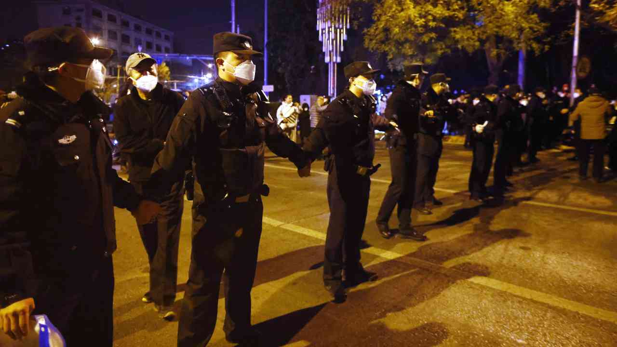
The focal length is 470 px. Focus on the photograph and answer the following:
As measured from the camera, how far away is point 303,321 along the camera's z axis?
157 inches

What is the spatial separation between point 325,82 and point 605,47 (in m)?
19.8

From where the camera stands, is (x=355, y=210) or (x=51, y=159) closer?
(x=51, y=159)

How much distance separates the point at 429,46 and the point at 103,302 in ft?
65.3

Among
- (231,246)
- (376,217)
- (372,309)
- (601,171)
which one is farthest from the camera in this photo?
(601,171)

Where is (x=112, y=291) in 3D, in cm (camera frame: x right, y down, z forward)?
(-104, 62, 248)

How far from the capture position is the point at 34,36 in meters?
2.18

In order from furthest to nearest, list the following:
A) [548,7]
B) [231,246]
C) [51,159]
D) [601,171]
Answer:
[548,7]
[601,171]
[231,246]
[51,159]

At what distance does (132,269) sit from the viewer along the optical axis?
5133mm

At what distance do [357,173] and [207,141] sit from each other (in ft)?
6.19

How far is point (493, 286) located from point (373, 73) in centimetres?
244

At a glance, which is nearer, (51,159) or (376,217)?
(51,159)

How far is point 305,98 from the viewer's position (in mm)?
23609

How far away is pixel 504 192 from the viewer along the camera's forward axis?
9578 millimetres

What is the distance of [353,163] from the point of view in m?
4.59

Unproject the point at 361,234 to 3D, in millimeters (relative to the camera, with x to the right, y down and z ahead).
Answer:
(530, 617, 4703)

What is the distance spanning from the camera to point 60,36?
2.23 metres

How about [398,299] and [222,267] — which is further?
[398,299]

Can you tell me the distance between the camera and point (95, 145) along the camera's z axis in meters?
2.37

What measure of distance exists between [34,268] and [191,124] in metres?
1.29

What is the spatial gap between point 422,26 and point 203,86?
591 inches

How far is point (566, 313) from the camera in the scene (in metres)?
4.06

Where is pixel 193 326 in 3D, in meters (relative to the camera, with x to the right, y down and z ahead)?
(-0.77, 1.02, 3.12)
